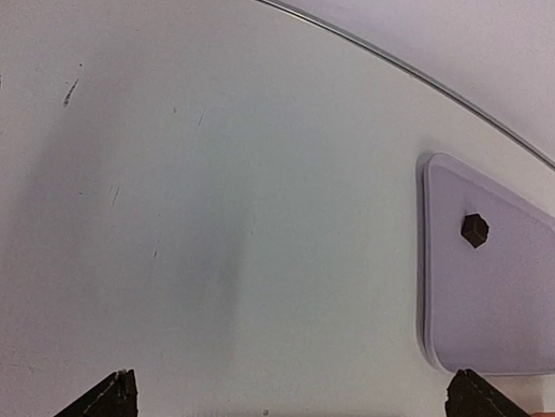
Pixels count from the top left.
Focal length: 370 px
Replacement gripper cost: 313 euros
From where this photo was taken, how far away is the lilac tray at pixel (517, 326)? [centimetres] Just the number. 34.0
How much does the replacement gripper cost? The replacement gripper costs 313 euros.
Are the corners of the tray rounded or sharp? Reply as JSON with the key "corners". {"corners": "rounded"}
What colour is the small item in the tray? Dark brown or black
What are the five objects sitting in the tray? There is only one object in it.
